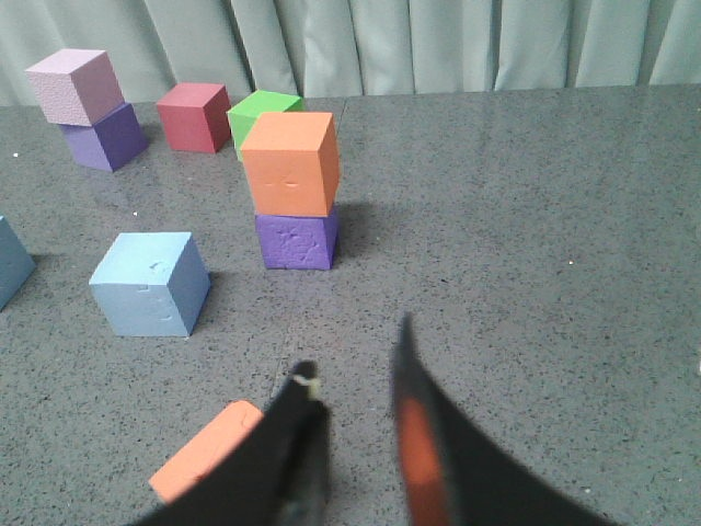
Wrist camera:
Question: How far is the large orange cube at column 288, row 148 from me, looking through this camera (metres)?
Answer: 0.398 m

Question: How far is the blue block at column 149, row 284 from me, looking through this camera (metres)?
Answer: 0.395 m

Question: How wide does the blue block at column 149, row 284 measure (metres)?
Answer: 0.094 m

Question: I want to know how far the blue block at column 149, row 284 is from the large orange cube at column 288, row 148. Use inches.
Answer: 5.6 in

